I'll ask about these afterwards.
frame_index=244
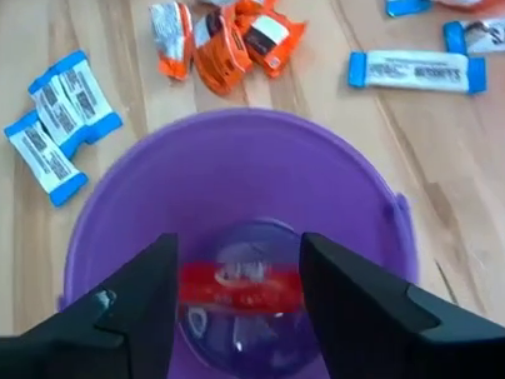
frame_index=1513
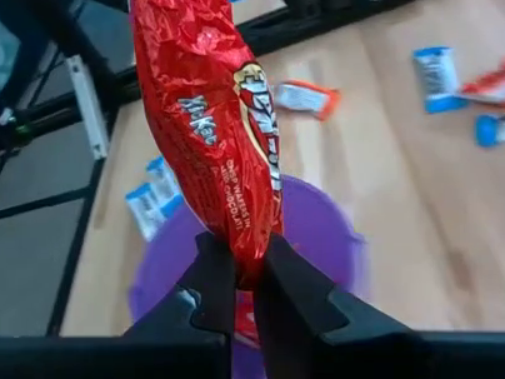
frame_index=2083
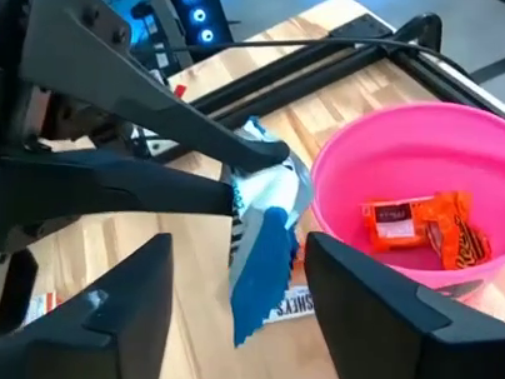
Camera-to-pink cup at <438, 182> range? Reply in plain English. It's roughly 35.8 cm from the lens.
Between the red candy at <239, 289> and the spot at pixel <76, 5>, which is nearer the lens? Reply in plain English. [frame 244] That would be the red candy at <239, 289>.
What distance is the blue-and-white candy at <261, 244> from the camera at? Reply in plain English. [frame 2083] Looks like 9.2 cm.
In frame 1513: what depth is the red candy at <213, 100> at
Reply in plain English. The depth is 10.1 cm.
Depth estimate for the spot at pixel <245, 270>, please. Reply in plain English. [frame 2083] Somewhere near 9.2 cm.
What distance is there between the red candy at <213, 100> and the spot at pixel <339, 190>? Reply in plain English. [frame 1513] 31.1 cm or so.
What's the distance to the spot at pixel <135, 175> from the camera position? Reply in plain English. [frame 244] Roughly 20.0 cm from the viewpoint.
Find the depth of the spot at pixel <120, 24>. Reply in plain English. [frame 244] About 38.1 cm.
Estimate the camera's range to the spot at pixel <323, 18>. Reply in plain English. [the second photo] 54.4 cm.
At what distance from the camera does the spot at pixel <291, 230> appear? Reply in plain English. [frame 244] I'd estimate 27.9 cm.
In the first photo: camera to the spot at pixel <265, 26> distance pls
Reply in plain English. Approximately 33.4 cm.
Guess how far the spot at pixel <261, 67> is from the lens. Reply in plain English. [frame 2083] Approximately 56.9 cm.
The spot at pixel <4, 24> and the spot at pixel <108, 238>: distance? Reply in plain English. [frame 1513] It's about 306.2 cm.
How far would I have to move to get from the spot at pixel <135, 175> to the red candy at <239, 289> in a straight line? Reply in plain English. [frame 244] The distance is about 10.0 cm.
